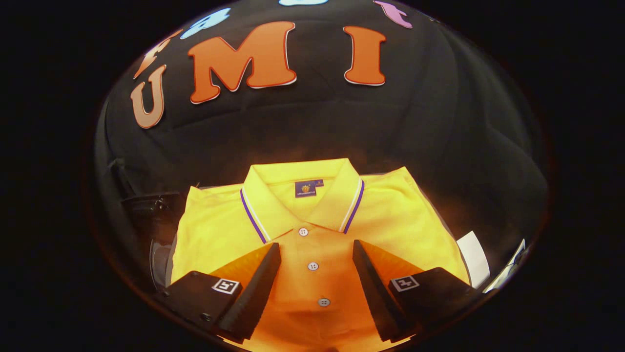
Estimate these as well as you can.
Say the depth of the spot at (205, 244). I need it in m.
0.145 m
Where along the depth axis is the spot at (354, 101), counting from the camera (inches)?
20.0 in
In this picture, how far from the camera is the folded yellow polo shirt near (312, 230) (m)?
0.164 m
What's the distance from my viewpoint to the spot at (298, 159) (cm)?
63.5 cm
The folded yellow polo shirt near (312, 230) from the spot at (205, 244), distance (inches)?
5.6 in
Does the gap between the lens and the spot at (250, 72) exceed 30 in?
no
